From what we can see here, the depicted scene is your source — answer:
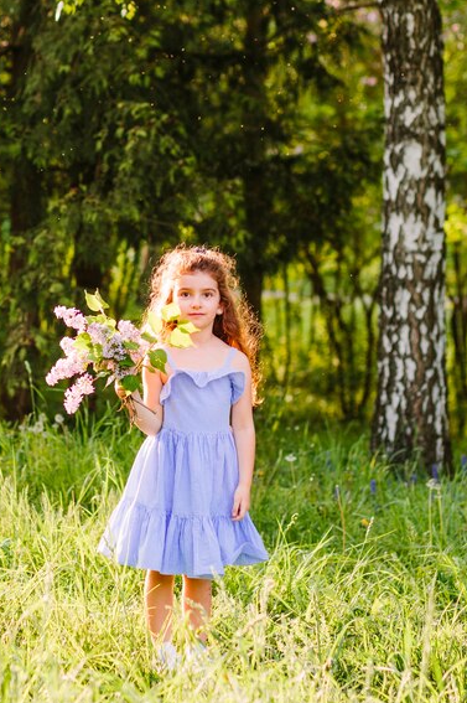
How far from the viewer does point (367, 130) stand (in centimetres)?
1178

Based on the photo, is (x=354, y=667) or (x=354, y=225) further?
(x=354, y=225)

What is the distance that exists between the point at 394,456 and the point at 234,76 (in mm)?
3215

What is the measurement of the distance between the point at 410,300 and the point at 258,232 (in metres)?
2.45

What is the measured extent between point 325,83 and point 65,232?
8.48 ft

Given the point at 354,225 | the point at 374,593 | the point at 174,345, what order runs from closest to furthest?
the point at 174,345
the point at 374,593
the point at 354,225

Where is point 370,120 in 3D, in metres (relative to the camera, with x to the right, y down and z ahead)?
(0.98, -1.64, 12.17)

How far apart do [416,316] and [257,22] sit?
9.39 ft

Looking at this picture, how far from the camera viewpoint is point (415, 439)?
9.18 meters

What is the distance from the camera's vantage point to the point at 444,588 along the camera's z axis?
629 cm

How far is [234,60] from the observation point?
36.3 ft

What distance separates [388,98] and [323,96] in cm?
257

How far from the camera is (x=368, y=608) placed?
576 cm

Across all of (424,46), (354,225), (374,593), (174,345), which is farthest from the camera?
(354,225)

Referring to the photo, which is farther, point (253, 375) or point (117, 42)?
point (117, 42)

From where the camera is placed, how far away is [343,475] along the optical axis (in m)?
8.38

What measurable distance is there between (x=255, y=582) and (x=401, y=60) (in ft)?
12.9

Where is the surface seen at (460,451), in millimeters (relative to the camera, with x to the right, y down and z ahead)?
(1490, 660, 11265)

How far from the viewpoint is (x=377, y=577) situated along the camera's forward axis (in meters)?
6.16

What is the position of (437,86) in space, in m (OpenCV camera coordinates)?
(1.10, -1.42, 9.17)

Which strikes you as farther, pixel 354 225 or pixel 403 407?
pixel 354 225

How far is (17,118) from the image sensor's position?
33.6 feet

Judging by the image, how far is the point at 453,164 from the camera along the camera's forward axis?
13.4 metres
